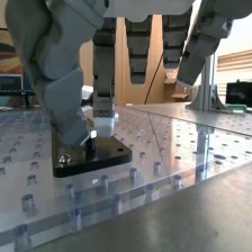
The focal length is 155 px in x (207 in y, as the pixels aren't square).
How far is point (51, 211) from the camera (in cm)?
8.5
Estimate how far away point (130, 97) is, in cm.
304.7
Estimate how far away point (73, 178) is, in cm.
11.6
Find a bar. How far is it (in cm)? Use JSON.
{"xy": [110, 159], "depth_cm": 13.2}
